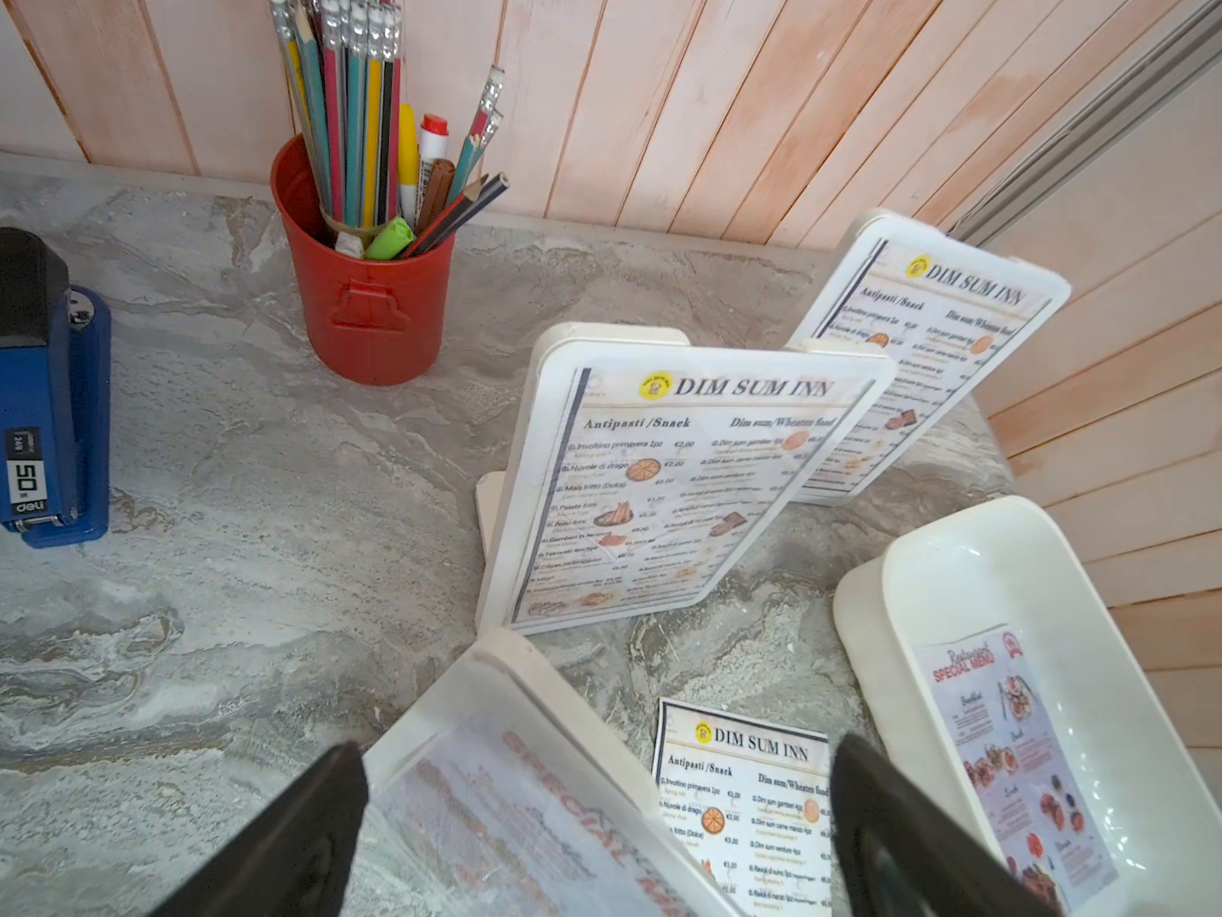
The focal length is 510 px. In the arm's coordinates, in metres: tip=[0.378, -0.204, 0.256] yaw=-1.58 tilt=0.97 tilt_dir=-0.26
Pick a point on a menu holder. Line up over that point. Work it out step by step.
Menu holder: pixel (550, 686)
Spot straight below the gripper: (549, 755)
Gap right in the image ≈ -0.002 m
Gap up in the image ≈ 0.014 m
Image right, in the arm's axes = (cos(yaw), sin(yaw)) = (cos(-1.58), sin(-1.58)) = (-0.009, -1.000)
Image up, in the arm's axes = (-sin(yaw), cos(yaw)) = (1.000, -0.009)
Move = gap right × image right + gap up × image up = -0.002 × (-0.009, -1.000) + 0.014 × (1.000, -0.009) = (0.014, 0.002) m
Target = tip + move = (0.378, -0.204) + (0.014, 0.002) = (0.392, -0.202) m
Length of the move = √(0.014² + 0.002²) = 0.014 m
Lined up before the move (within 0.02 m)? 0.014 < 0.02, so yes
